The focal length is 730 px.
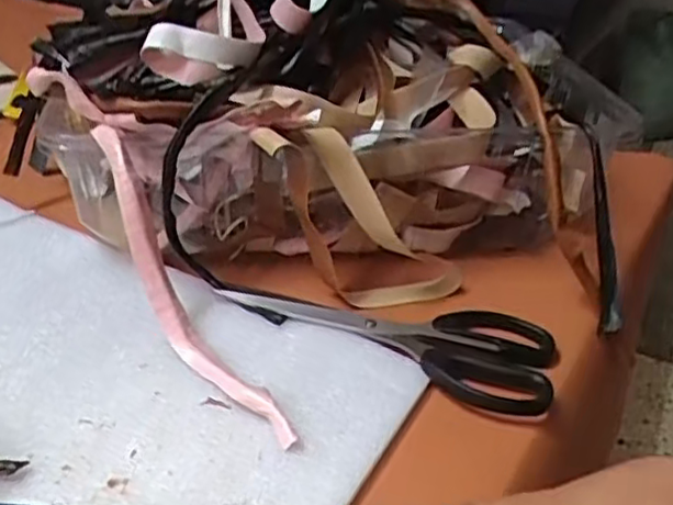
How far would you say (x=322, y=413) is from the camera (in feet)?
1.218

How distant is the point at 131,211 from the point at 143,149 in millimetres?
45

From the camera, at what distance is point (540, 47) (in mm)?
481

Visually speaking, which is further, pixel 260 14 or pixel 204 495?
pixel 260 14

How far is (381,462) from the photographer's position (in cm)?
36.2

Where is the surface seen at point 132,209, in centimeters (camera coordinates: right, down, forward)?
(-11.0, -2.3, 39.0)

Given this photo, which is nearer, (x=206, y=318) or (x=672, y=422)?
(x=206, y=318)

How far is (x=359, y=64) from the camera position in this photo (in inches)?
17.88

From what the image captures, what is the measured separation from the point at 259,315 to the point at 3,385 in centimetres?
14.1

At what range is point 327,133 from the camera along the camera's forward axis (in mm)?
404

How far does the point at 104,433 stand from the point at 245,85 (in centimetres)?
20.7

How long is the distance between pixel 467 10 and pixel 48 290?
0.314 metres

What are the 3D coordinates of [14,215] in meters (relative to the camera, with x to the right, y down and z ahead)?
(-0.224, -0.026, 0.504)

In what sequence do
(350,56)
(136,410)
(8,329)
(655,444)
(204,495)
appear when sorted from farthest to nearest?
(655,444) → (350,56) → (8,329) → (136,410) → (204,495)

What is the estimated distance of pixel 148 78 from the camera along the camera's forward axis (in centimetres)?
47.2

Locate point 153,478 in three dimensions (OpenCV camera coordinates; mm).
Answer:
(-84, 103, 333)

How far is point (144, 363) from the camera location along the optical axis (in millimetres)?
392

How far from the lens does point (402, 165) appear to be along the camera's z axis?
44.3cm

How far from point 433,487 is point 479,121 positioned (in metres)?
0.212

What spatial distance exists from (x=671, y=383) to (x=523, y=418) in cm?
114.6

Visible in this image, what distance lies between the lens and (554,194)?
44.0 centimetres

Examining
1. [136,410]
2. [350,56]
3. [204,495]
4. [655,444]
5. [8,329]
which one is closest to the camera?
[204,495]

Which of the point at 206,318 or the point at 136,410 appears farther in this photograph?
the point at 206,318
